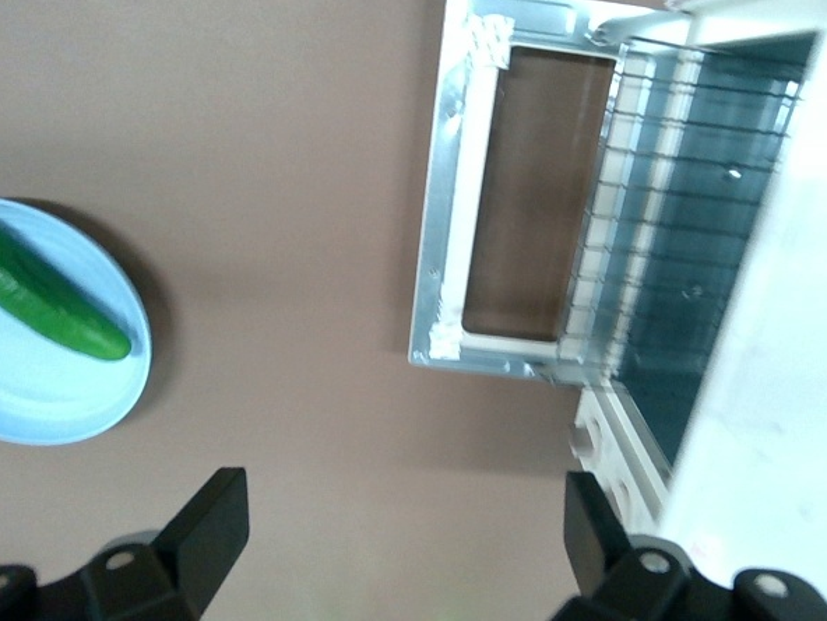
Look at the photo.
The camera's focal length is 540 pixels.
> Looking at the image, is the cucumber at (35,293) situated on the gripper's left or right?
left
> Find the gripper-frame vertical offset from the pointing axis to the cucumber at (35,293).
13 millimeters up
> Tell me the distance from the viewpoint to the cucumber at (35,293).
around 421 millimeters
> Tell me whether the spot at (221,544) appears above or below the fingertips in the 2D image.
below
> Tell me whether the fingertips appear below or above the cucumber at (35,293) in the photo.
below
